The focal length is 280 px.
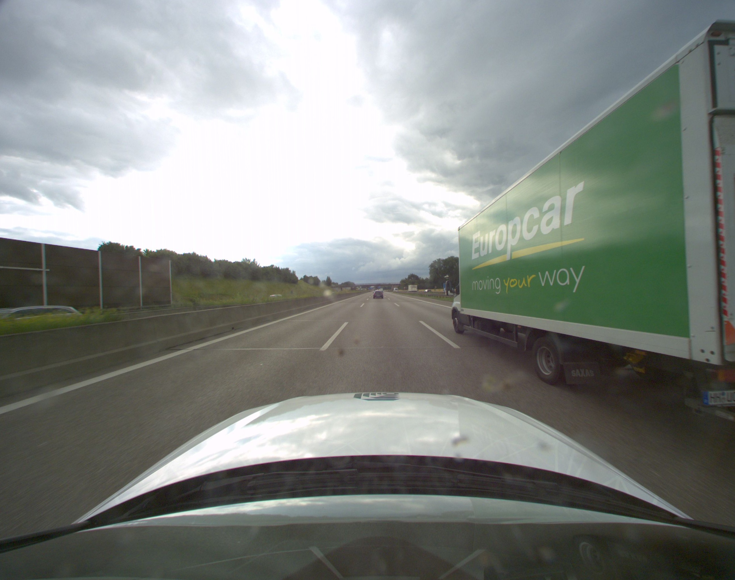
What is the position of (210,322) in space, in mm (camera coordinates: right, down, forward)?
(-5669, 1190, 9619)

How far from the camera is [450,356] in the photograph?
20.1ft

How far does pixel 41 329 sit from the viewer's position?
4.99m

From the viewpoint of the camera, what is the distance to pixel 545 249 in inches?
158

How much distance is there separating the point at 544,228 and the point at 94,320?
8916 mm

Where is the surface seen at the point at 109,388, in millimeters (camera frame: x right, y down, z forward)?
(-4283, 1606, 4476)

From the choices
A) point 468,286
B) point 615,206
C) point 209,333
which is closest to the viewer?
point 615,206

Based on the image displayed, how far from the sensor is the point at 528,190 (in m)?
4.43

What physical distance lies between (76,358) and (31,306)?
32.4 metres

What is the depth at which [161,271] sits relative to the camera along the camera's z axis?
131ft

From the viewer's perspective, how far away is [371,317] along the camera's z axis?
579 inches

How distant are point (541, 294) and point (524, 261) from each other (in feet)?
2.29

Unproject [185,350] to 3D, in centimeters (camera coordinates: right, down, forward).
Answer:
(-500, 163, 733)

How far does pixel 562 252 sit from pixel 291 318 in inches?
551

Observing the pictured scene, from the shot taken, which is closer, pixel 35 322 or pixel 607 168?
pixel 607 168

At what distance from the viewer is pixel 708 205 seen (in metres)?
2.06

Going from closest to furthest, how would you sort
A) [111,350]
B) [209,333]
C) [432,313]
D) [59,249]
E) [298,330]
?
1. [111,350]
2. [209,333]
3. [298,330]
4. [432,313]
5. [59,249]

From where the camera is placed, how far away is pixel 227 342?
835 centimetres

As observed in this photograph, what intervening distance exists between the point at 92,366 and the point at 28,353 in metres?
1.06

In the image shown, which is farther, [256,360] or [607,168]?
[256,360]

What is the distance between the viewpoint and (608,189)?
294cm

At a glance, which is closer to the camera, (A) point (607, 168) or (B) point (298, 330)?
(A) point (607, 168)

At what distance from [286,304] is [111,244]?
4657 cm
